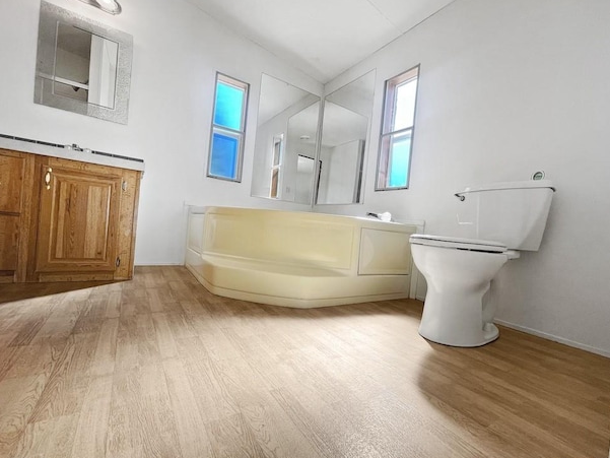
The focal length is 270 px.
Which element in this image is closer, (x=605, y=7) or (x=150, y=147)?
(x=605, y=7)

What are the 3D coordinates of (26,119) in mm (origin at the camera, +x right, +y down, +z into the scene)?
(-1951, -768, 1847)

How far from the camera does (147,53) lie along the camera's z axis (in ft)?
7.40

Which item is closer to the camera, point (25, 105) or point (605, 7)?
point (605, 7)

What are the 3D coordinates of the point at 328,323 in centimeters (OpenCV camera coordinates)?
(12, 49, 140)

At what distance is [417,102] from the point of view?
225cm

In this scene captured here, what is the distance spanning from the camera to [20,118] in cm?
183

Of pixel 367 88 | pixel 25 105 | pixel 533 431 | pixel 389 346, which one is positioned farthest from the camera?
pixel 367 88

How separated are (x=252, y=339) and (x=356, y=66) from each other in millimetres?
2947

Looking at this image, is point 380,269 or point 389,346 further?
point 380,269

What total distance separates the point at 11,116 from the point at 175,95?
1110 mm

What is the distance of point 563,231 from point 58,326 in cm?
239

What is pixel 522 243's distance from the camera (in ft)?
4.62

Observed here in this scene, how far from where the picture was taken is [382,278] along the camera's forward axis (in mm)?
1964

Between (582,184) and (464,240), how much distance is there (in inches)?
30.3

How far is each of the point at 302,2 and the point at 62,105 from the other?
6.69ft

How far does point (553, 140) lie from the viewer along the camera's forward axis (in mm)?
1483

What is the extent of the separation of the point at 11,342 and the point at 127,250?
100 centimetres

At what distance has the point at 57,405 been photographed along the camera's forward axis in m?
0.63

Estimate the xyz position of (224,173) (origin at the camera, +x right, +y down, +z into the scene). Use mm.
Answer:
(-821, -570, 2727)

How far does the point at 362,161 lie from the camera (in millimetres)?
2782

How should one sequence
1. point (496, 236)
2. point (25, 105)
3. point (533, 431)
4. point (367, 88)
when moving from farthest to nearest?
1. point (367, 88)
2. point (25, 105)
3. point (496, 236)
4. point (533, 431)

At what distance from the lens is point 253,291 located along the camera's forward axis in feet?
5.34
